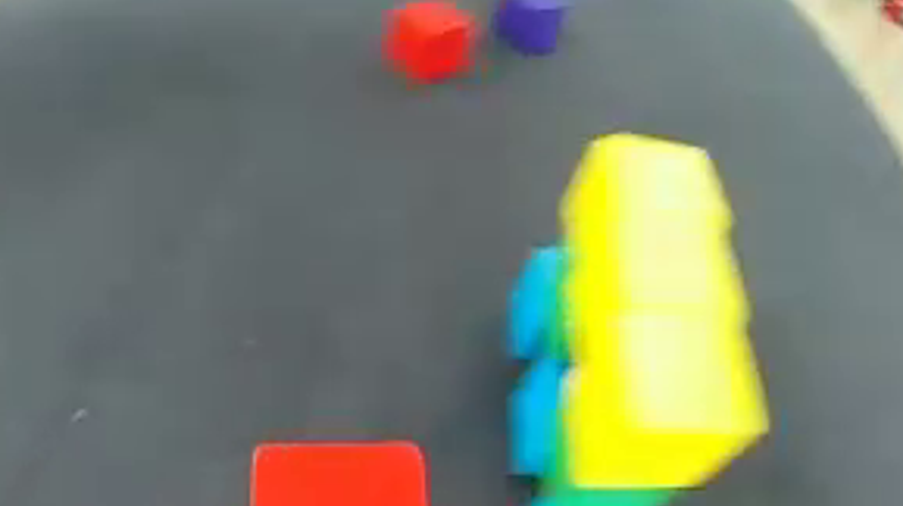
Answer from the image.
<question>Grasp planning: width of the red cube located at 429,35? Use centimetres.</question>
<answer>4.5 centimetres</answer>
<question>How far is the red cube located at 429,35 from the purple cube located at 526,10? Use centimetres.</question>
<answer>7.7 centimetres</answer>
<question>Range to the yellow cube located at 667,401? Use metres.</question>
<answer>0.122 metres</answer>
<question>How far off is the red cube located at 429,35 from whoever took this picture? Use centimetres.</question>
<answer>31.1 centimetres</answer>
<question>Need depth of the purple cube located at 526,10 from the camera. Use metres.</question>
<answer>0.346 metres</answer>
